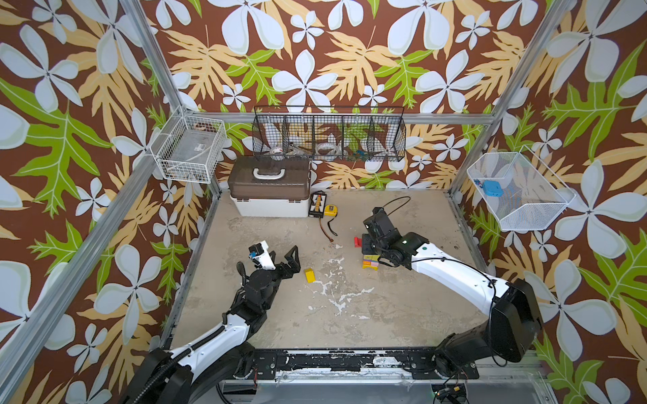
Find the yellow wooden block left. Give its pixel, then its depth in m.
(310, 273), 0.932 m
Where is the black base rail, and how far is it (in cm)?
(324, 364), 76.4 cm
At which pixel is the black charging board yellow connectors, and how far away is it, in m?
(317, 203), 1.163 m
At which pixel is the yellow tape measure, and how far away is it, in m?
(330, 209), 1.129 m
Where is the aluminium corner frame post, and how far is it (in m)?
(511, 99), 0.875 m
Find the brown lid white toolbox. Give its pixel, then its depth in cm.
(264, 187), 97.3 cm
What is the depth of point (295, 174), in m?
0.984
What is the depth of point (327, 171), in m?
1.188
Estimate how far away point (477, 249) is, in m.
1.078
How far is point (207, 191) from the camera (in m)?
1.192
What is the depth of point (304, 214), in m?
1.107
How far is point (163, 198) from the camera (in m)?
0.854
